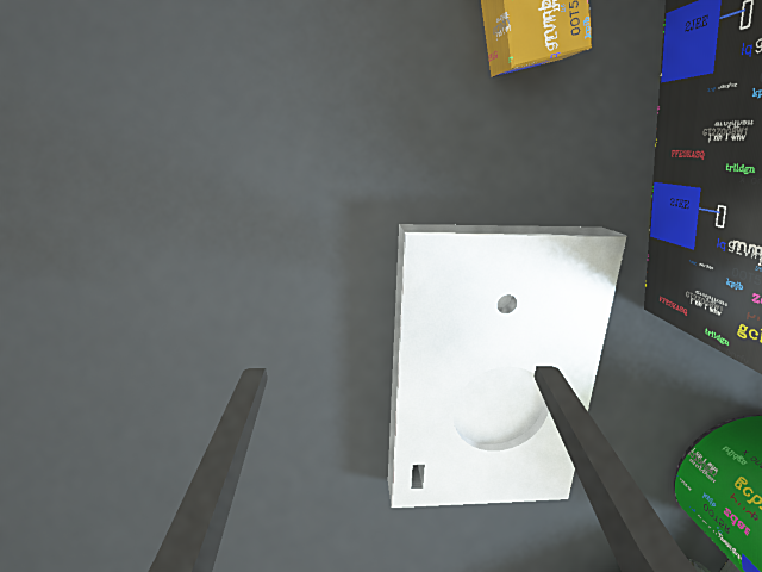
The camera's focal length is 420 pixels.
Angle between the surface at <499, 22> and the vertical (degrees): 0 degrees
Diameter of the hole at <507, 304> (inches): 0.3 inches
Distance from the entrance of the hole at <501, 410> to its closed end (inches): 0.2 inches
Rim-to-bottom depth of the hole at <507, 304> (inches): 0.3 inches
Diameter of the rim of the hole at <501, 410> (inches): 1.8 inches
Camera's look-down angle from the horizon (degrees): 70 degrees
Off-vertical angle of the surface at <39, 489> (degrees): 90 degrees
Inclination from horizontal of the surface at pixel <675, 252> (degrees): 90 degrees
